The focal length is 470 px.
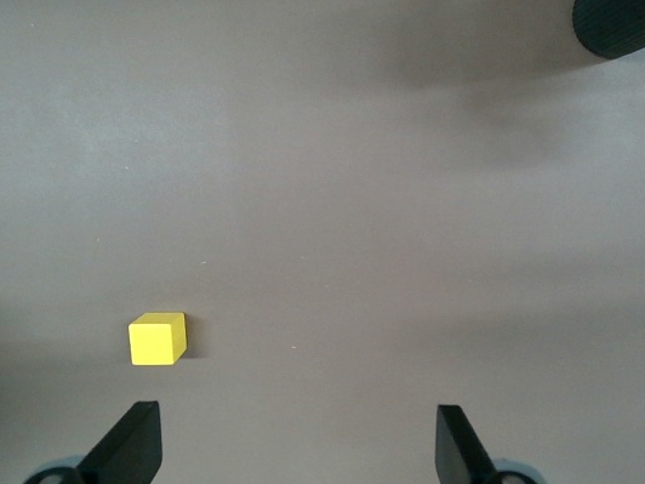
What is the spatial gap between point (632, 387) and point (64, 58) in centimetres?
79.4

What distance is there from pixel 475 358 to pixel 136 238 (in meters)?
0.443

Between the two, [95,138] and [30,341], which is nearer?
[95,138]

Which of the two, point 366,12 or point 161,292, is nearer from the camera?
point 366,12

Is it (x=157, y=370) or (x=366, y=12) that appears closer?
(x=366, y=12)

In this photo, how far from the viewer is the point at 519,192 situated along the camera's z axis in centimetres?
54.8

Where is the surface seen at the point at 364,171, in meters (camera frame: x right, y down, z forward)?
(0.049, -0.083, 0.552)

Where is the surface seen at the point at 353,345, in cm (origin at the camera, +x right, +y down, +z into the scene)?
(3.8, 12.8, 58.1)

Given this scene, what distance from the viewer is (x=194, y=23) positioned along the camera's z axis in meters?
0.537

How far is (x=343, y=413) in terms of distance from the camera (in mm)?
593

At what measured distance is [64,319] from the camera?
0.591 metres

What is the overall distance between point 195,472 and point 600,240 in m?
0.588

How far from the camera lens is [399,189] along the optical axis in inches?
21.79

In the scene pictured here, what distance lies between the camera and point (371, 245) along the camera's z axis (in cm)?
56.4

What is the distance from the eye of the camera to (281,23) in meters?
0.534

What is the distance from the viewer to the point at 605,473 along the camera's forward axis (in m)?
0.591

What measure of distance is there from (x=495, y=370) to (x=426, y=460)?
148 millimetres

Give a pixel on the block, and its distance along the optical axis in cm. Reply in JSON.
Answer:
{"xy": [157, 337], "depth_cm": 53.3}
